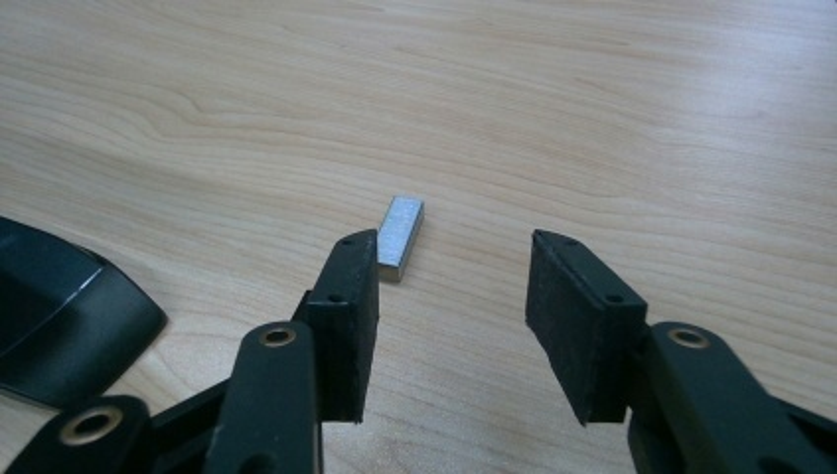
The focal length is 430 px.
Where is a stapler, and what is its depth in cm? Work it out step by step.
Location: (60, 316)
Endpoints: (31, 400), (90, 252)
Size in pixels = √((90 − 31)² + (400 − 252)²) = 159 px
Real size ≈ 5.1 cm
Distance = focal length × real size / size in pixels = 430 × 5.1 / 159 = 13.8 cm
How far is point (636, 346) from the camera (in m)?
0.07
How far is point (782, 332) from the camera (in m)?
0.14
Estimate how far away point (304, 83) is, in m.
0.26
